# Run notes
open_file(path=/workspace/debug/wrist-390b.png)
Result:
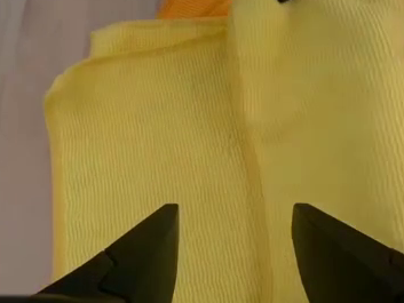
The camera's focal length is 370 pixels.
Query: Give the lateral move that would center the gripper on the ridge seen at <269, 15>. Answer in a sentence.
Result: Relative to the jaws, the side-to-side position of the ridge seen at <269, 15> is 0.8 inches right.
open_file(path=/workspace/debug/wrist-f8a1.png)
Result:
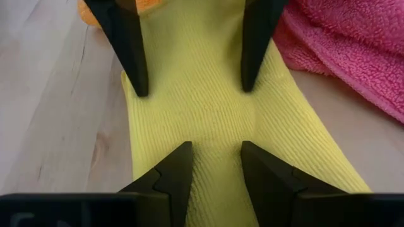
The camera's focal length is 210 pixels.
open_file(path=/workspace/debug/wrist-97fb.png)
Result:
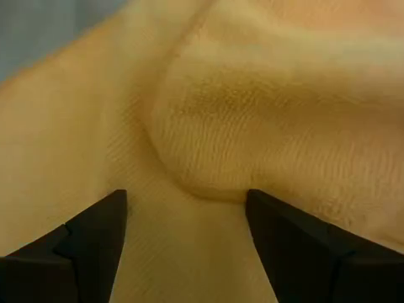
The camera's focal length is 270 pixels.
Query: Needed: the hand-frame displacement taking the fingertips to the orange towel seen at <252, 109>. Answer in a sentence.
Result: Relative to the gripper's fingertips, the orange towel seen at <252, 109> is positioned 0.9 inches right, 1.3 inches up and 0.3 inches forward.
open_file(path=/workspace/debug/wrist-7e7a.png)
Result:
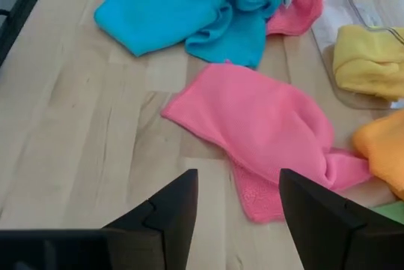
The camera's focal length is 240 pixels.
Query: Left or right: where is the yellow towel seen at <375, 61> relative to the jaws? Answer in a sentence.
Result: Aligning the TCP with the yellow towel seen at <375, 61> requires a shift to the right.
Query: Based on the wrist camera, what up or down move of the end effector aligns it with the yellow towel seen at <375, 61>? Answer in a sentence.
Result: Measured in the wrist cam image, the yellow towel seen at <375, 61>'s vertical distance from the end effector's aim line is 1.5 inches up.
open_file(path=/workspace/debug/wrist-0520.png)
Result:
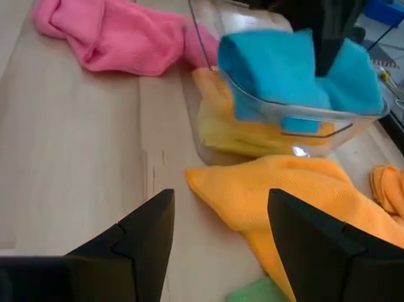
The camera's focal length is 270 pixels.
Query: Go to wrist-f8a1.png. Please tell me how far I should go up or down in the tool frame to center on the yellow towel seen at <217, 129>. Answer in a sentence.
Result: For the arm to point straight at the yellow towel seen at <217, 129>, its up/down shift in the gripper's own frame is 0.3 inches up.
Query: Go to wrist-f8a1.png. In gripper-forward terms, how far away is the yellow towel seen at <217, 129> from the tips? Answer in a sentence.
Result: The approach-axis offset between the TCP and the yellow towel seen at <217, 129> is 0.3 inches.
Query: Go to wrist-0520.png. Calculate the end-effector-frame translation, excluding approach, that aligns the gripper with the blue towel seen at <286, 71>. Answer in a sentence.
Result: The alignment correction needed for the blue towel seen at <286, 71> in the gripper's own frame is 2.5 inches right and 1.5 inches up.
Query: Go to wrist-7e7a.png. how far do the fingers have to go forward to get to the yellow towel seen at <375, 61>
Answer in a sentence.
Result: The forward offset of the yellow towel seen at <375, 61> from the gripper's fingertips along the gripper's axis is 8.6 inches.
